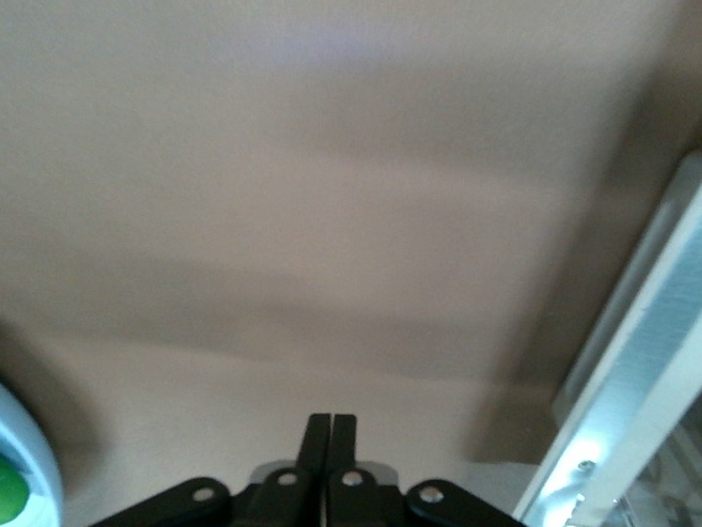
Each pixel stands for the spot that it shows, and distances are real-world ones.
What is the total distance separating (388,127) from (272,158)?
0.044m

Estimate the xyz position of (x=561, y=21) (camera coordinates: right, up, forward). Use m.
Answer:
(0.069, 0.079, 0.152)

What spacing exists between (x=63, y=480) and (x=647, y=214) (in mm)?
322

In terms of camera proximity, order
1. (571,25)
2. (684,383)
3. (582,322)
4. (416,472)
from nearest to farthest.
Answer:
1. (571,25)
2. (684,383)
3. (582,322)
4. (416,472)

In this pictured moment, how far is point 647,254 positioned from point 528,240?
5.1 cm

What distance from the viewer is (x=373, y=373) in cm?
22.4

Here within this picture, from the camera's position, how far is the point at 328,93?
6.48 inches

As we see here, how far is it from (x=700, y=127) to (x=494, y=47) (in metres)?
0.082

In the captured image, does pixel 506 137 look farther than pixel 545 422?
No

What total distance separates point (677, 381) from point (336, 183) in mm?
156

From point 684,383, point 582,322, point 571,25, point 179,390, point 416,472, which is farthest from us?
point 416,472

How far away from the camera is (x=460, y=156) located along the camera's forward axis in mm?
174

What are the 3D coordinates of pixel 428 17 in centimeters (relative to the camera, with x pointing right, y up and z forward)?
(2.5, 7.9, 15.3)

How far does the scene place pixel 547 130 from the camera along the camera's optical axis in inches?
6.62

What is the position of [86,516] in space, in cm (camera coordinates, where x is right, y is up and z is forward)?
(-15.6, -15.0, 28.3)

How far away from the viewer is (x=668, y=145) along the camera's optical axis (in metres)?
0.169

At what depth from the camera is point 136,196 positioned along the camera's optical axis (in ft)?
0.606

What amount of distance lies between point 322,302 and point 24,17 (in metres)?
0.142

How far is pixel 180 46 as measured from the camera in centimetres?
15.9

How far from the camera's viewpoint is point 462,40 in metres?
0.155

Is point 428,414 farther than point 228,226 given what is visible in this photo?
Yes

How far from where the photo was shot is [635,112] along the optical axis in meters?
0.164
